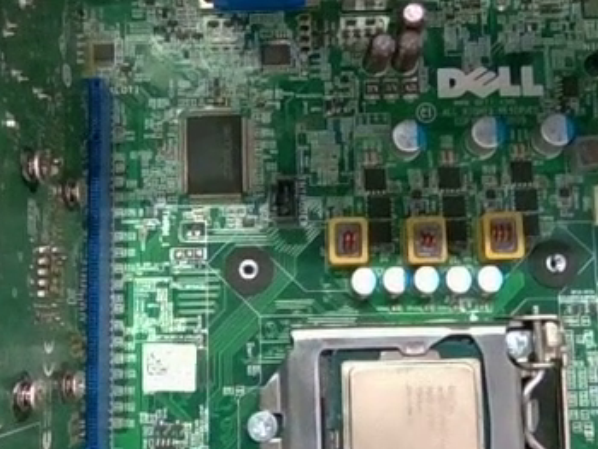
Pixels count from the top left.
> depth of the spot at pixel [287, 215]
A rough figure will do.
0.16 m
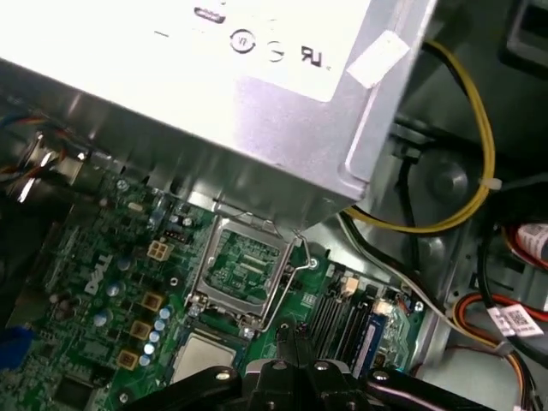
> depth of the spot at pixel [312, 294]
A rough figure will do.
0.21 m
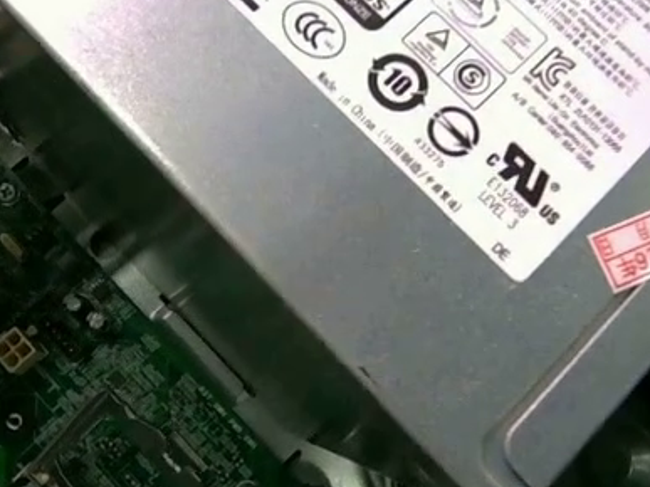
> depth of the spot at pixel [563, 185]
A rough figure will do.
0.08 m
